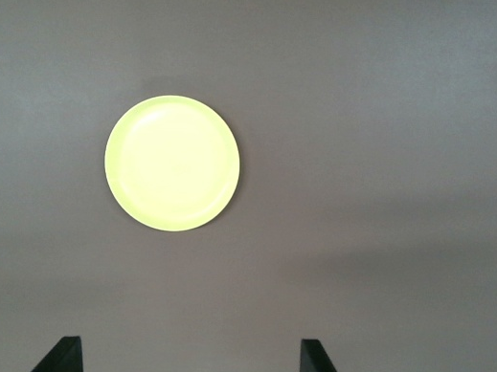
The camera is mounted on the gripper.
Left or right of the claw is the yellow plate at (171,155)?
Left.

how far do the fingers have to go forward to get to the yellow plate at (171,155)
36.7 centimeters.

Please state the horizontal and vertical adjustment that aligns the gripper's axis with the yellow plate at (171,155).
Left 5.2 centimeters and up 9.9 centimeters.

